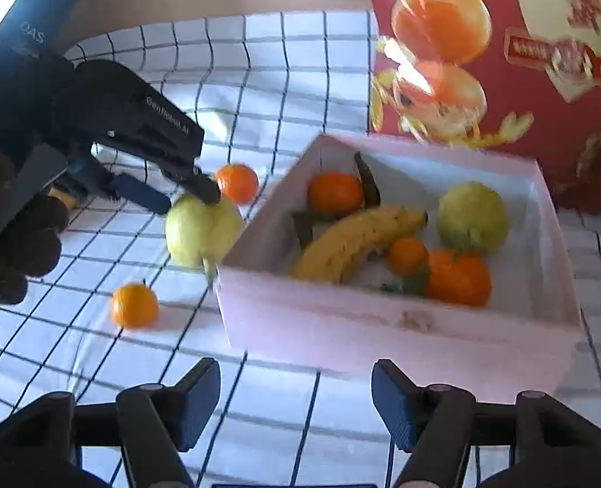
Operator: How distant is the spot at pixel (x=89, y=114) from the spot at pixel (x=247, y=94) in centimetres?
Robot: I get 28.4 centimeters.
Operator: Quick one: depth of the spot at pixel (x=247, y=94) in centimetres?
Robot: It's about 44.9 centimeters away.
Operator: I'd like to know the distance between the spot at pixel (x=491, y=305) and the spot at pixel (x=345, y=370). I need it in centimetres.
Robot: They're about 11.6 centimeters apart.
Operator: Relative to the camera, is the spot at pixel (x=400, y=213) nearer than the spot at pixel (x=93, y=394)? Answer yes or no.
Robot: no
